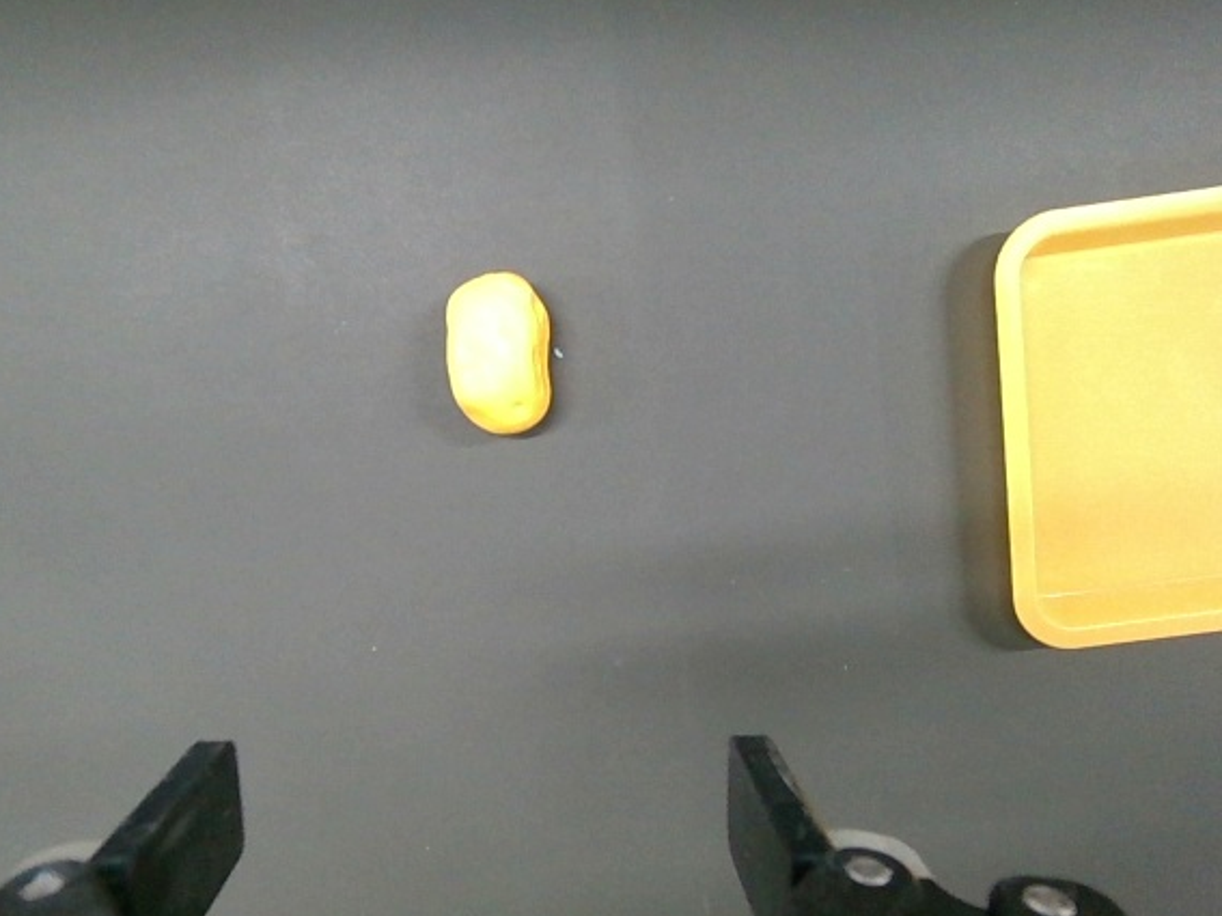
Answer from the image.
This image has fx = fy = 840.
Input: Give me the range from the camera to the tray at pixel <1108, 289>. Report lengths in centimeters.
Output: 49.9
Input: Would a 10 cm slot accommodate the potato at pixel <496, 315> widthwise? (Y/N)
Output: Y.
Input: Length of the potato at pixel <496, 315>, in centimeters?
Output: 9.4
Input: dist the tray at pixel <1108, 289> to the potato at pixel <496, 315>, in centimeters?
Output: 36.9
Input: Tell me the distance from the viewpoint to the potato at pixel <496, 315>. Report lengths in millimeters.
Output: 473
